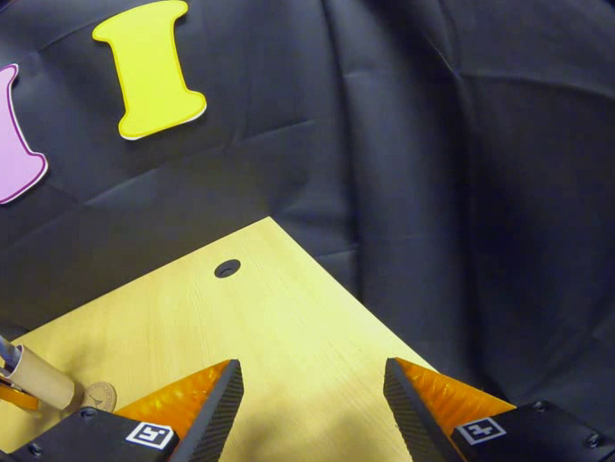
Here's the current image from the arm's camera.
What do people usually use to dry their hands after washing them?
A towel
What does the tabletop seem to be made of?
Light wood or wood-effect board
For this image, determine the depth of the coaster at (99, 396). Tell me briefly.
27.6 centimeters or so.
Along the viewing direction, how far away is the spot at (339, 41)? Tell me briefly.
Maybe 42.3 centimeters.
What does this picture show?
It shows a gripper over a light-coloured desk, with a black backdrop behind it that has colourful letter shapes on it.
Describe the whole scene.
A pale desk with a dark round cable hole near its corner stands in front of a hanging black sheet. A yellow letter I and part of a purple letter shape are on the sheet, and a brown cylindrical holder and a small round brown disc sit at the left of the desk. Two gripper fingers with orange inner parts and black-and-white markers reach in from the bottom.
